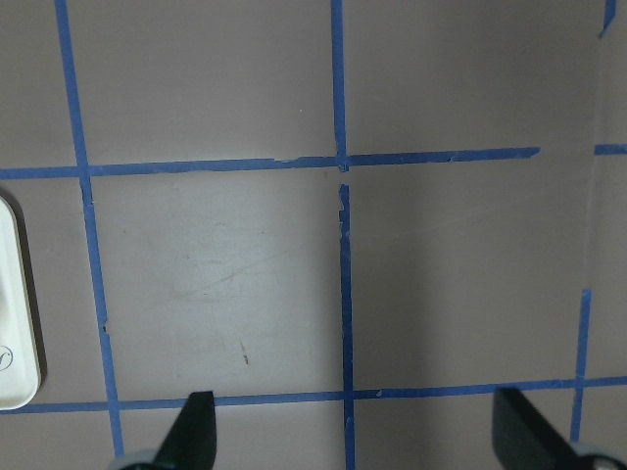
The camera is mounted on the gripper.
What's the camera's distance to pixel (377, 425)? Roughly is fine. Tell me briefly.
19 in, roughly.
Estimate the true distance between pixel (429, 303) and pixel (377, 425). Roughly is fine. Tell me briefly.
Estimated: 6 in.
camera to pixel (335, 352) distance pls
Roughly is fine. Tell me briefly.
Close to 18 in.
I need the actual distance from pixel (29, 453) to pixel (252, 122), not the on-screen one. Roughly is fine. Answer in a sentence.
The distance is about 16 in.
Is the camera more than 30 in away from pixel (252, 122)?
no
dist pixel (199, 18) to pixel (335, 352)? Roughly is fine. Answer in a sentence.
I'd say 13 in.
